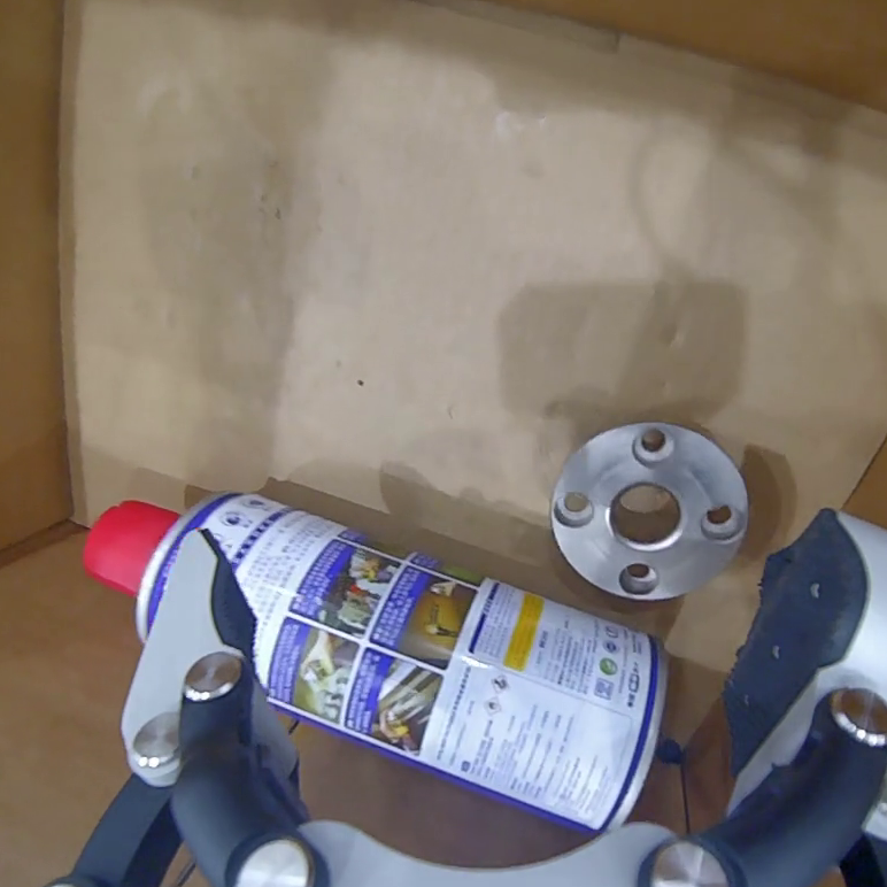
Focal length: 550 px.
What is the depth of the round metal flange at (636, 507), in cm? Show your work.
True size ≈ 5.6 cm
Edge pixels: (556, 487), (743, 534)
Size in pixels = √((743 − 556)² + (534 − 487)²) = 193 px
Distance = focal length × true size / size in pixels = 550 × 5.6 / 193 = 16.0 cm
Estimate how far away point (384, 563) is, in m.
0.17
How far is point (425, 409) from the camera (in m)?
0.19
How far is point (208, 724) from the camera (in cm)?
8.0
